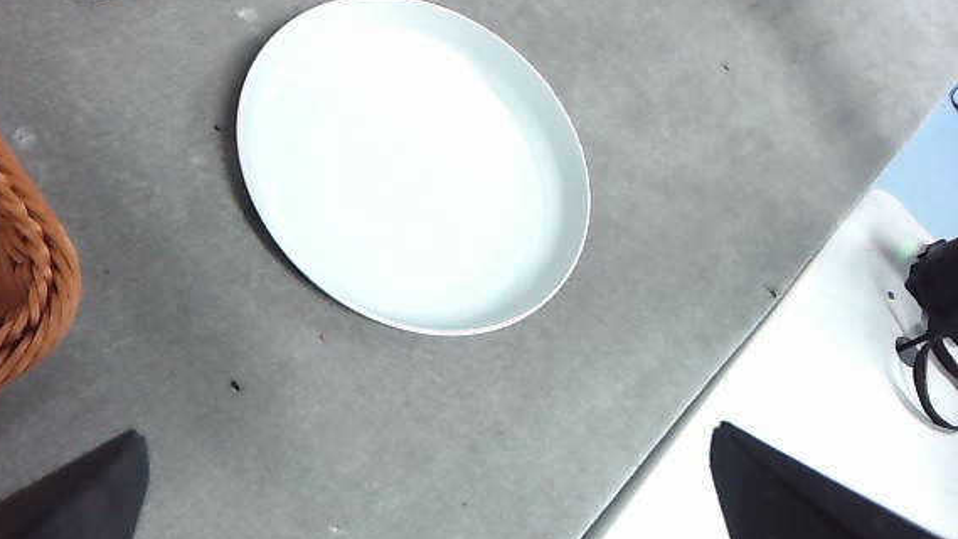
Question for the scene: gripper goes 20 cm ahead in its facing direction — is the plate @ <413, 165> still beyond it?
Yes.
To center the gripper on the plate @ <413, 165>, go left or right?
Left.
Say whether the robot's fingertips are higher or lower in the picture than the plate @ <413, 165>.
Lower.
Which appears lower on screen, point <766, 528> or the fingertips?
Point <766, 528>.
